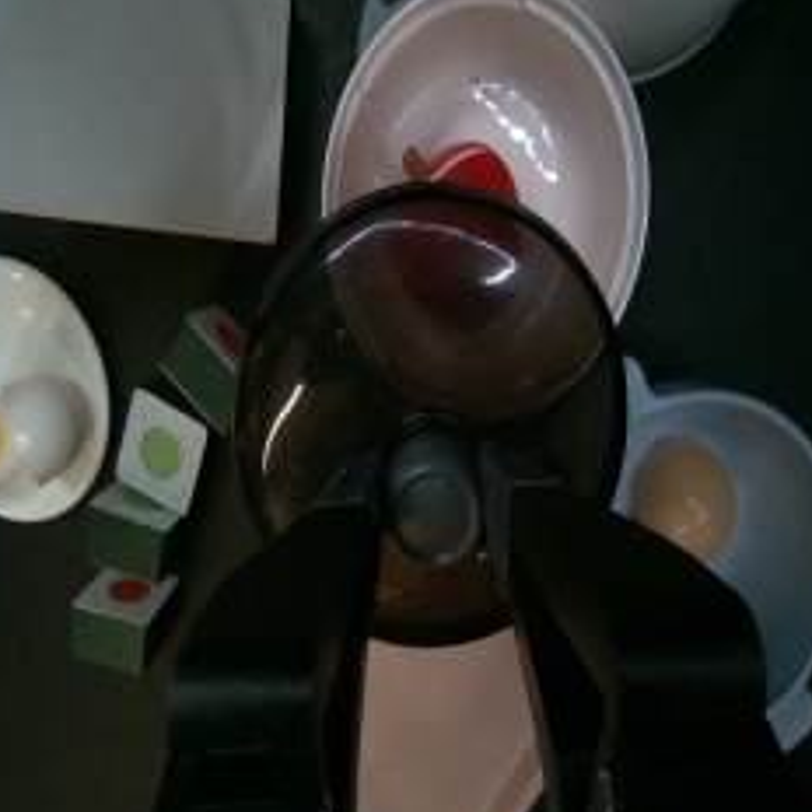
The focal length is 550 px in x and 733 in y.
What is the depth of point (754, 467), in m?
0.26
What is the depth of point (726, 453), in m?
0.26
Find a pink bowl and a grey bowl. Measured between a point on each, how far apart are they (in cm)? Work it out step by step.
Pink bowl: at (484, 106), depth ≈ 22.9 cm
Grey bowl: at (782, 530), depth ≈ 25.7 cm
Difference across the image ≈ 20.0 cm
Depth difference = 25.7 - 22.9 = 2.8 cm
Total distance = √(difference across the image² + depth difference²) = √(20.0² + 2.8²) = 20.2 cm
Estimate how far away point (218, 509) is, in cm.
28.3
